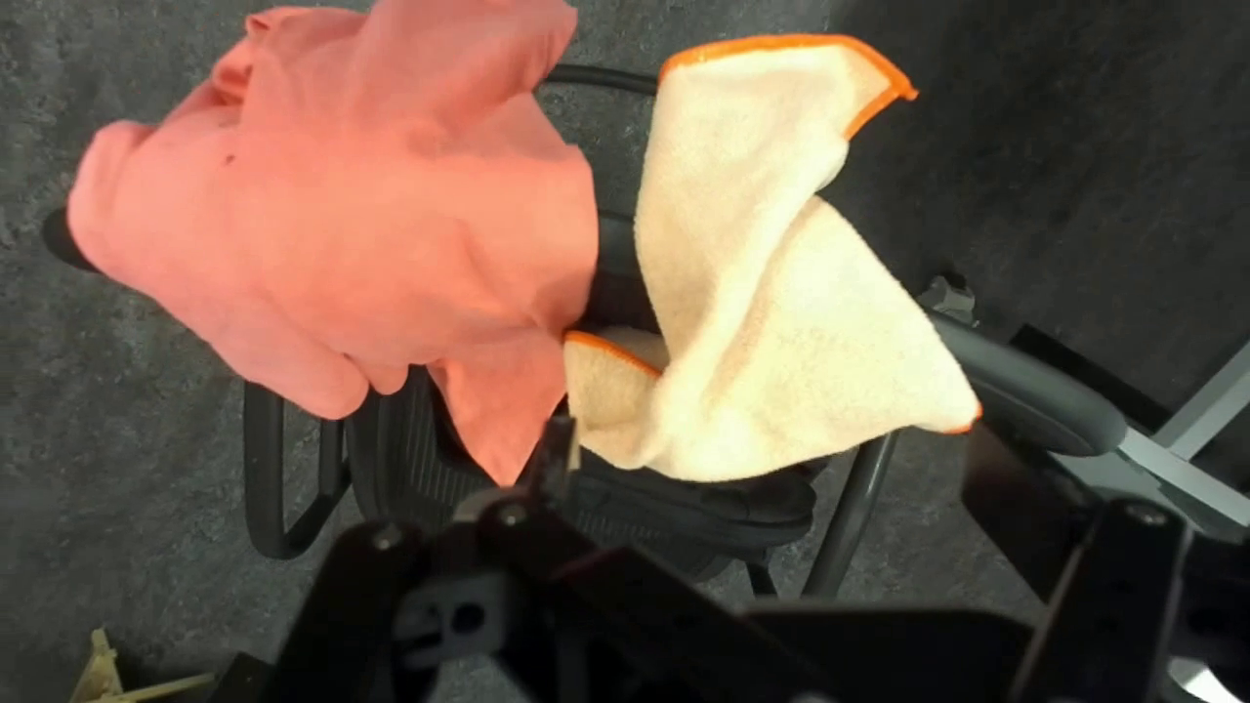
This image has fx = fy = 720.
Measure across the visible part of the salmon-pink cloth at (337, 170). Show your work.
Real size ≈ 18.0 cm
Edges: (174, 109), (595, 266)
Size in pixels = √((595 − 174)² + (266 − 109)²) = 449 px
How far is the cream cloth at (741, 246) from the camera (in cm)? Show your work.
Real size ≈ 16.9 cm
Edges: (701, 46), (786, 466)
Size in pixels = √((786 − 701)² + (466 − 46)²) = 429 px
Distance from the camera = focal length × real size ÷ size in pixels = 720 × 16.9 ÷ 429 = 28.4 cm
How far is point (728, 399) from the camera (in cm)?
28.4
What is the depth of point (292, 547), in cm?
75.6
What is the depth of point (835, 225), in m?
0.26
